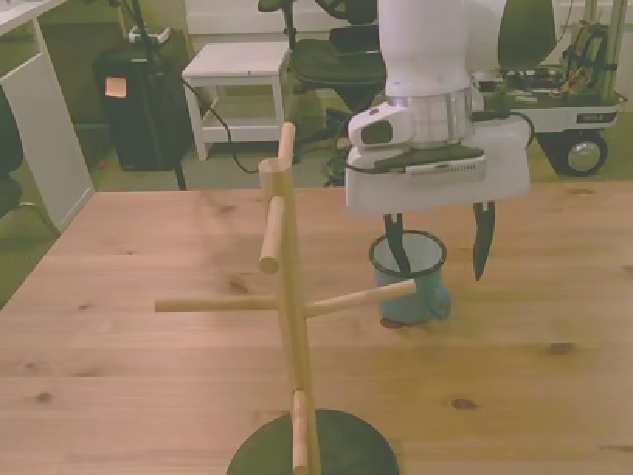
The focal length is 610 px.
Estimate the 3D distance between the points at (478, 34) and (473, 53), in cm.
2.1
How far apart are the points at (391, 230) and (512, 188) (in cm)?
13.7
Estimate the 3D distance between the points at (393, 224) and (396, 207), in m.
0.02
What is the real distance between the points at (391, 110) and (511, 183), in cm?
15.3
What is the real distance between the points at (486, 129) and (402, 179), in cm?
10.0
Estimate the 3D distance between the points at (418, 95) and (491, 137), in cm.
9.5
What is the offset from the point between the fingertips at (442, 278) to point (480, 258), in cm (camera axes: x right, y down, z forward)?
3.9, -2.4, -1.9
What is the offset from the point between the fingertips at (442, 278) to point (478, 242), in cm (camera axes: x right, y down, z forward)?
3.6, -4.2, -2.6
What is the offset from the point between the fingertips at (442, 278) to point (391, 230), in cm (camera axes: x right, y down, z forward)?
-6.1, -5.6, -3.4
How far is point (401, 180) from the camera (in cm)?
64.8
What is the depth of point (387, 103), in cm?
62.7
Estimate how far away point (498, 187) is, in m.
0.65
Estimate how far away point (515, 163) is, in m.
0.65
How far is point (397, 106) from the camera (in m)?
0.61
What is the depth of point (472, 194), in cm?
65.6
